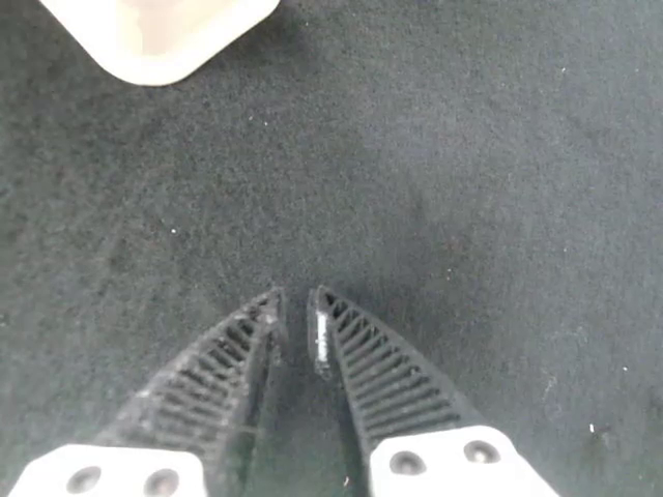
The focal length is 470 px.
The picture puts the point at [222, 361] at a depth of 10.2 cm.
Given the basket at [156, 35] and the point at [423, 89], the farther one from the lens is the point at [423, 89].
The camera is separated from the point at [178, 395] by 9.0 cm.
